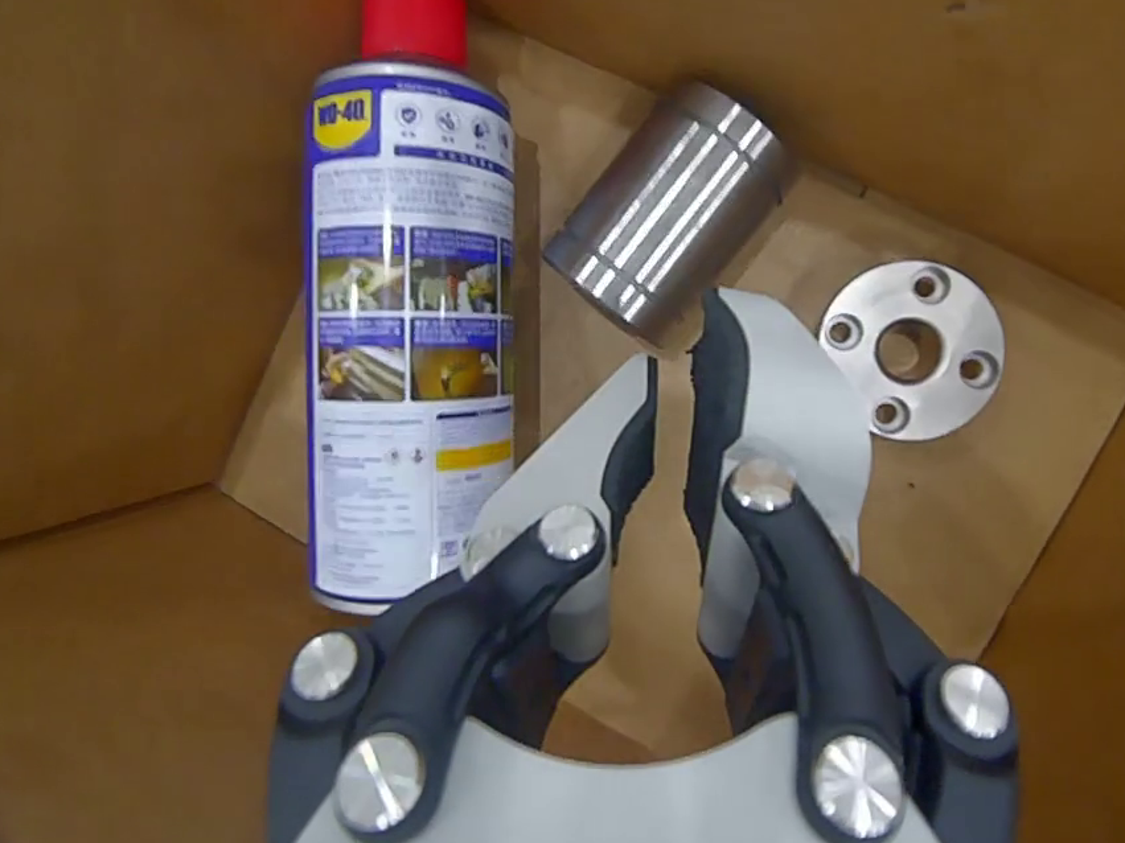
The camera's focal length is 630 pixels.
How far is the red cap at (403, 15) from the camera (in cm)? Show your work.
Real size ~ 3.1 cm
Edge pixels: (363, 11), (465, 22)
Size in pixels = sqrt((465 - 363)**2 + (22 - 11)**2) = 103 px
Distance = focal length * real size / size in pixels = 630 * 3.1 / 103 = 19.0 cm
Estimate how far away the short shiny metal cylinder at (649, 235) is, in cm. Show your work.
Real size ~ 7.3 cm
Edge pixels: (592, 306), (753, 111)
Size in pixels = sqrt((753 - 592)**2 + (306 - 111)**2) = 253 px
Distance = focal length * real size / size in pixels = 630 * 7.3 / 253 = 18.2 cm
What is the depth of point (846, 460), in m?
0.09
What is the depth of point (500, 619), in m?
0.08
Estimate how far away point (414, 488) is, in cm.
18.1
